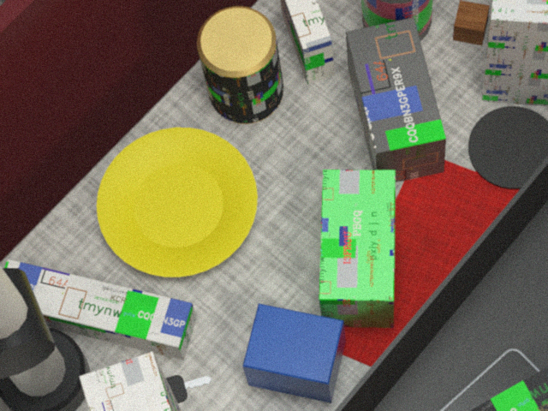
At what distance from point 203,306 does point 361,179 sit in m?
0.194

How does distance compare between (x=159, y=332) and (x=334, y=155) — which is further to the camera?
(x=334, y=155)

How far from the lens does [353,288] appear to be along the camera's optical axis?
4.634 ft

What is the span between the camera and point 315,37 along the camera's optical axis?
4.968 feet

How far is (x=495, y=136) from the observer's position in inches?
60.63

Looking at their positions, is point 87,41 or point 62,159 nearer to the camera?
point 87,41

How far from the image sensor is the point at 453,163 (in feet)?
5.042

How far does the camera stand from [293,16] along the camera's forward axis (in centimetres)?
152.4

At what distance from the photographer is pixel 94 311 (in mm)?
1463

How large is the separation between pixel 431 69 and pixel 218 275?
295mm

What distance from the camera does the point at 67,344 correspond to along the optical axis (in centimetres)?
146.0

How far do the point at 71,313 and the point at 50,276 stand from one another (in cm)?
4.2

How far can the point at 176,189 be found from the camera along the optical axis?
5.066 ft

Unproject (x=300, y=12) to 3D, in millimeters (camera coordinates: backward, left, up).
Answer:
(-1526, -26, 184)

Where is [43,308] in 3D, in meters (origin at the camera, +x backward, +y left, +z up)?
(-1.467, 0.211, -0.095)

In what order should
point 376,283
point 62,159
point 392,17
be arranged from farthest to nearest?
point 62,159
point 392,17
point 376,283

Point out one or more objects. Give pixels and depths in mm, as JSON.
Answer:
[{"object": "box", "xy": [358, 247], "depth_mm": 1427}, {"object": "can", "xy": [241, 64], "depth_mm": 1471}]

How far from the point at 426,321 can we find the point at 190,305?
0.219 metres
